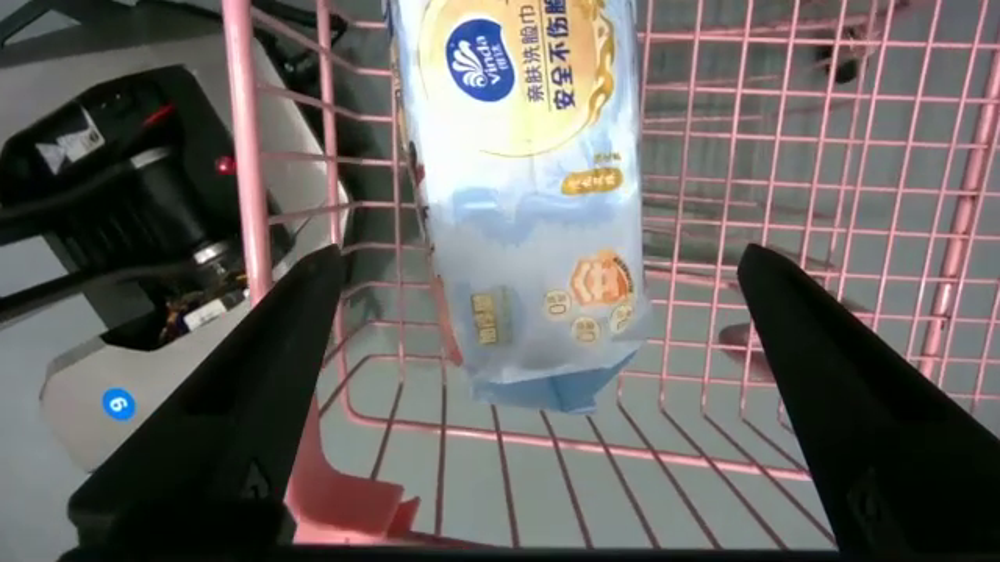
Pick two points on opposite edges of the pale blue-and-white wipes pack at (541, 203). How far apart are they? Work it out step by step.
Physical size ≈ 7.1 cm
Edge pixels: (426, 210), (641, 197)
Apparent size = √((641 − 426)² + (210 − 197)²) = 215 px
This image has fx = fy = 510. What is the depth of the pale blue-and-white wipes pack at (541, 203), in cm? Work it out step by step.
Distance = focal length × physical size / apparent size = 510 × 7.1 / 215 = 16.8 cm
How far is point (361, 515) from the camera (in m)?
0.18
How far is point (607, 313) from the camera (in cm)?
17.6
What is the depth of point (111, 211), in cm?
71.7
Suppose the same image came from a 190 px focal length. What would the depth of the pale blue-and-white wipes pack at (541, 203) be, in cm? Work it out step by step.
Distance = focal length × physical size / apparent size = 190 × 7.1 / 215 = 6.3 cm
